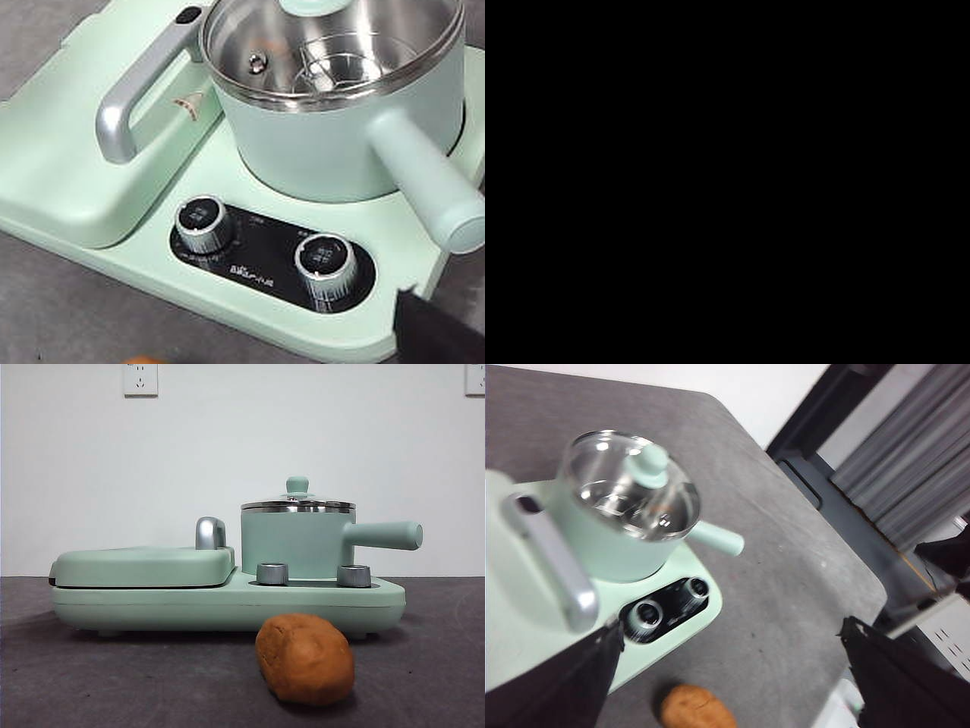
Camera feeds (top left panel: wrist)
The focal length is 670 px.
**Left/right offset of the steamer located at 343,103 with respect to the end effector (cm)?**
8 centimeters right

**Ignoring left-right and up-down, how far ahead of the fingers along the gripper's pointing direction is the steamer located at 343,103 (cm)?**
24 centimeters

